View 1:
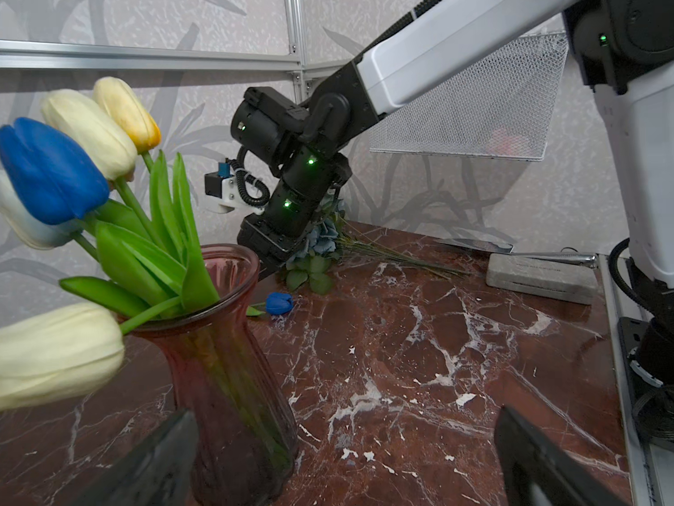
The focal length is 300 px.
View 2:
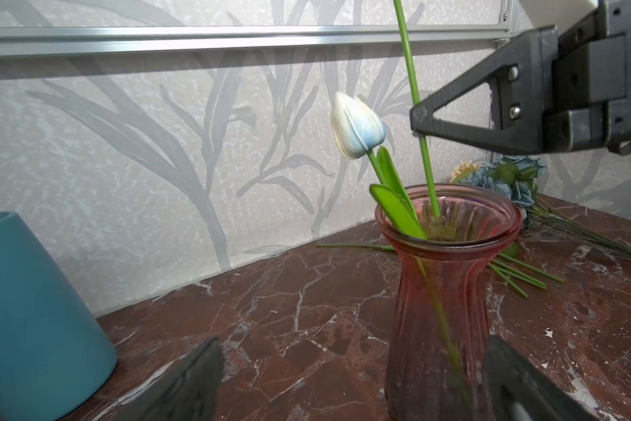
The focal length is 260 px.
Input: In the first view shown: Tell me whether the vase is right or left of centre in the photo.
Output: left
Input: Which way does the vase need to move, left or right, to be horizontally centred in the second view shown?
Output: left
